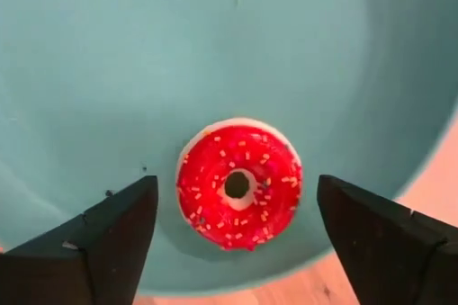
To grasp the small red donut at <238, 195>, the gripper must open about 4.5 cm.
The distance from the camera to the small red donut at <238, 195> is 11.1 cm.
